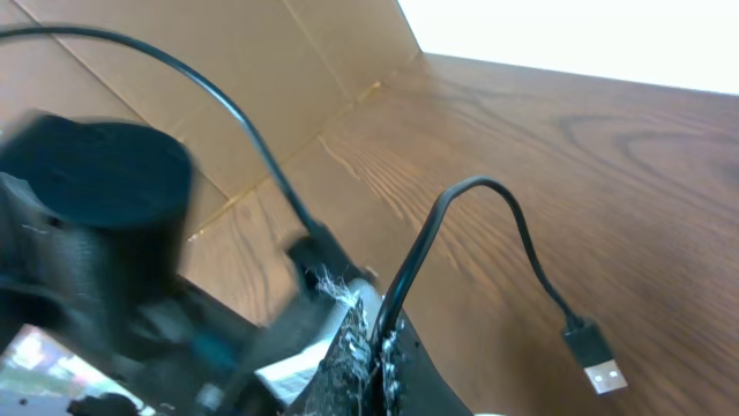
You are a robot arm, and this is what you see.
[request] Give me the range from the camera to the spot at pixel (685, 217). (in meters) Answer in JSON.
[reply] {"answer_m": 0.347}
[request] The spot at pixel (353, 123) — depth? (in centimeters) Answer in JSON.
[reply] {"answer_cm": 86.3}
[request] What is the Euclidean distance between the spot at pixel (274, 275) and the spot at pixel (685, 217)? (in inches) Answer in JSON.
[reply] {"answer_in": 21.3}
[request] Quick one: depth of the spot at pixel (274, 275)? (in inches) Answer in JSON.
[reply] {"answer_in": 24.6}
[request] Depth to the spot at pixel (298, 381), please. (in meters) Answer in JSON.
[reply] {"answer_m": 0.137}
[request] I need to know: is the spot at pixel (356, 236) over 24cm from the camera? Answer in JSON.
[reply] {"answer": true}
